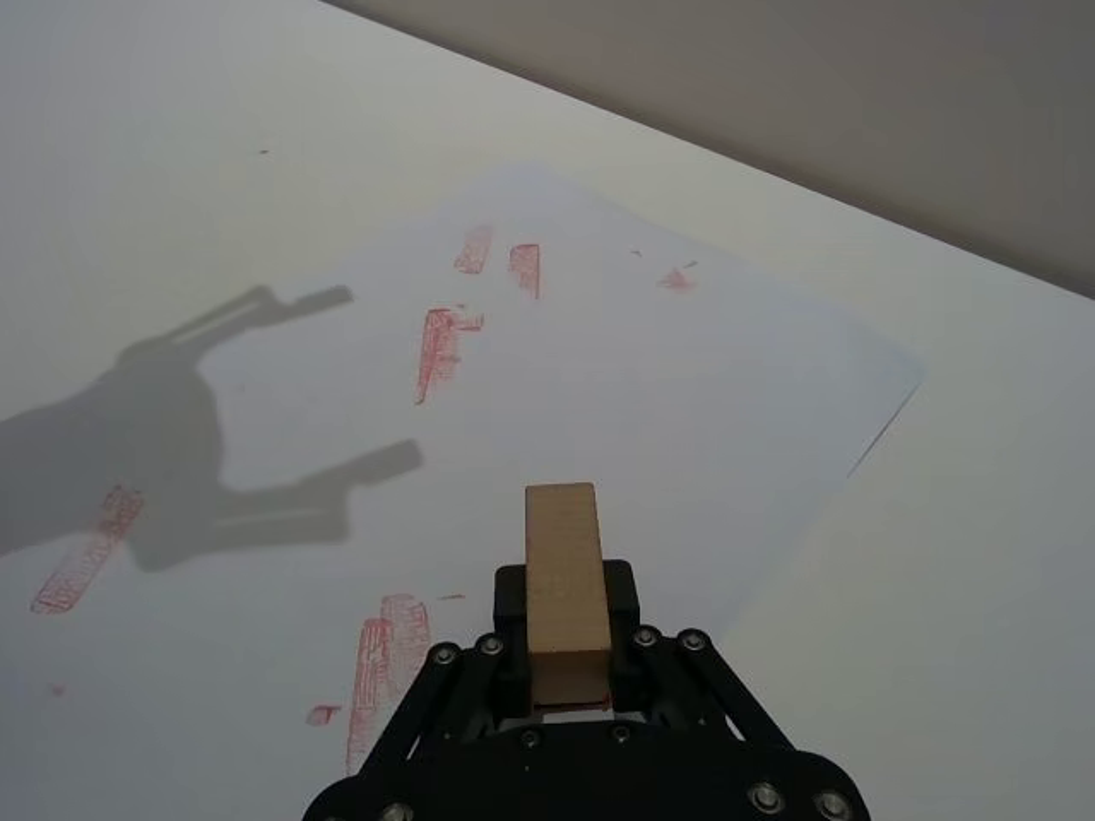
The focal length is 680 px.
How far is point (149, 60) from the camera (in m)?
0.390
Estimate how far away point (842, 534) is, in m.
0.202
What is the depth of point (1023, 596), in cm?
18.9
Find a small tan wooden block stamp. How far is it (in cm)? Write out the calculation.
Pixel: (565, 582)
Endpoints: (565, 484), (570, 703)
Apparent size = √((570 − 565)² + (703 − 484)²) = 219 px
Actual size ≈ 5.2 cm
Distance from the camera = focal length × actual size / apparent size = 680 × 5.2 / 219 = 16.1 cm
